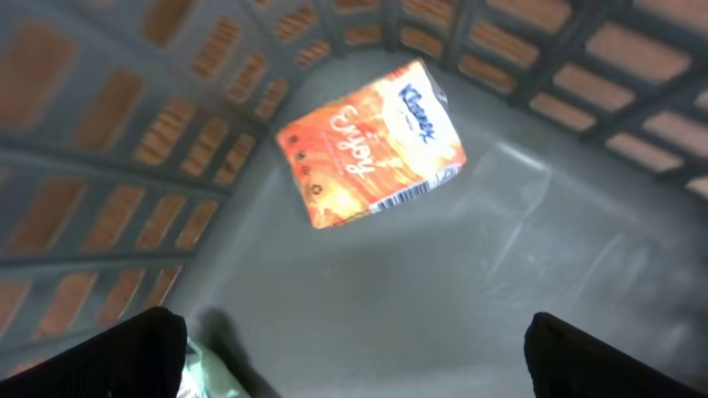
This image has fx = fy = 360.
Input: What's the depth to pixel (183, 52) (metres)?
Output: About 0.117 metres.
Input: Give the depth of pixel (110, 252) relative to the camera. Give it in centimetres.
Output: About 13.5 centimetres.
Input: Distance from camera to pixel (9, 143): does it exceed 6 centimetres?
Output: Yes.
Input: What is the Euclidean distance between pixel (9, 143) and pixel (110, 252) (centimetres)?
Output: About 5.8 centimetres.
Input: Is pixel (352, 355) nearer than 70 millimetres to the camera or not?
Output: No.
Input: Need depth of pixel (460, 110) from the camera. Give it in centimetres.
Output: About 17.6 centimetres.
